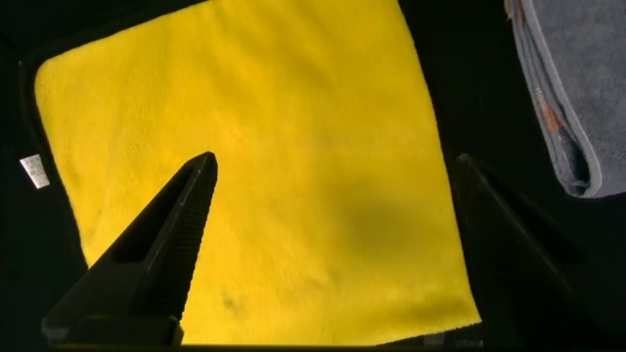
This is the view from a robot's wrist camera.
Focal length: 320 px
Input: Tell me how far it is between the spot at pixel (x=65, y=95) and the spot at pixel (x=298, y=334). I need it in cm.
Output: ~25.3 cm
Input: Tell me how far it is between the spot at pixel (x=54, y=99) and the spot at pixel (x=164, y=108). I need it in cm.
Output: ~8.5 cm
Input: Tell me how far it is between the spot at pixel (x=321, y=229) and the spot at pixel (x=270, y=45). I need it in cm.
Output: ~13.6 cm
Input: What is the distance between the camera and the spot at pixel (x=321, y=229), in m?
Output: I'd estimate 0.234 m.
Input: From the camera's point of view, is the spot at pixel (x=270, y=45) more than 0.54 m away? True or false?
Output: False.
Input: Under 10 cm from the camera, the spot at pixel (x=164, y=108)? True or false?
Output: False.
